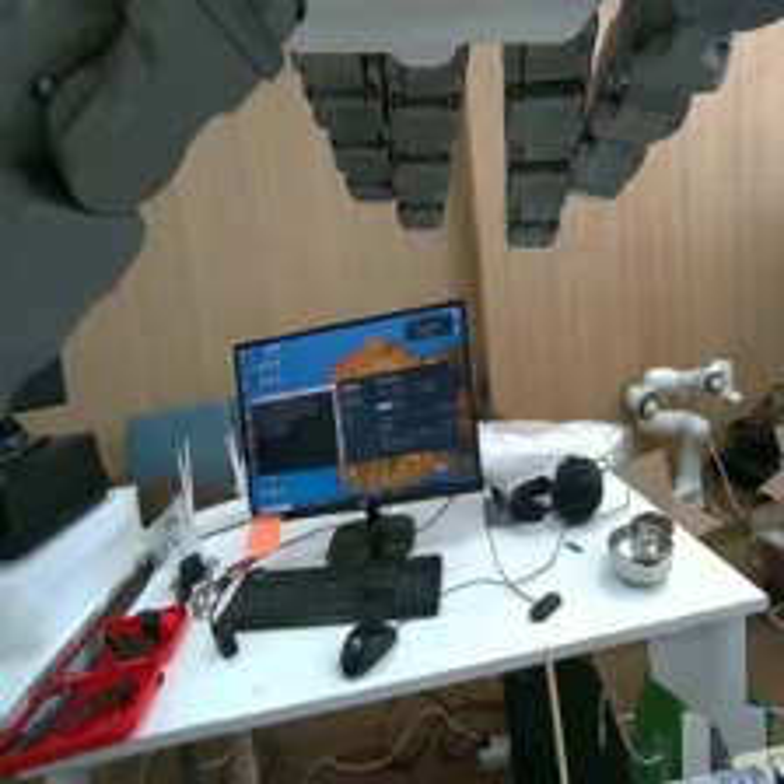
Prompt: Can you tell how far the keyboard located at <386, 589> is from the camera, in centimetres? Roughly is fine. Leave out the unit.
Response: 94

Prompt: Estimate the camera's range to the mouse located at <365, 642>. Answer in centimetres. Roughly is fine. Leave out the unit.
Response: 78

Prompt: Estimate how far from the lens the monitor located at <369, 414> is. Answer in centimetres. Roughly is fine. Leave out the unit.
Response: 109

